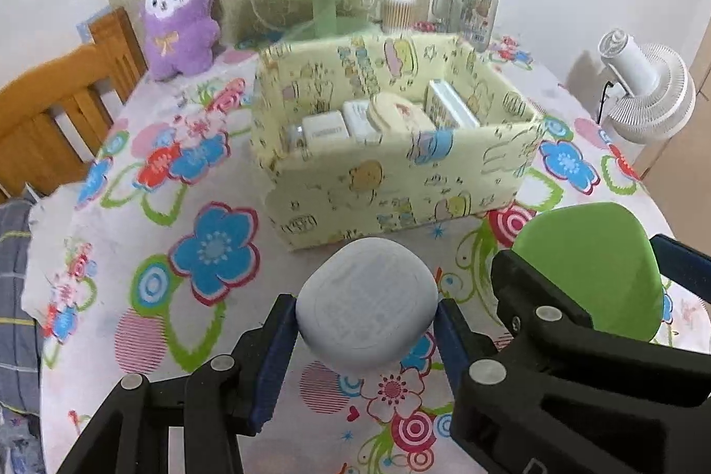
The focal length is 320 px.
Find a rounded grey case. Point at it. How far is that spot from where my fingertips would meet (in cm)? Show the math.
Where the fingertips would meet: pixel (363, 303), depth ≈ 13.1 cm
Rounded grey case: pixel (367, 305), depth ≈ 10.4 cm
Ahead = object depth - fingertip depth = 10.4 - 13.1 = -2.7 cm
Right of the fingertips ≈ 0.1 cm
Down from the fingertips ≈ -0.6 cm
Distance = √(ahead² + right² + down²) = √((-2.7)² + 0.1² + (-0.6)²) = 2.8 cm
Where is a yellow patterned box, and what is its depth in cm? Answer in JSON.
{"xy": [397, 189], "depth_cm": 19.9}
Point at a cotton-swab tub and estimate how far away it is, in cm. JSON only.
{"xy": [400, 10], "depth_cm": 43.2}
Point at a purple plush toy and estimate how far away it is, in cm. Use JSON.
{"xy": [178, 12], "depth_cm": 33.9}
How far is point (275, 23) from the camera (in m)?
0.476
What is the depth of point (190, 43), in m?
0.377
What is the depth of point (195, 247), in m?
0.245
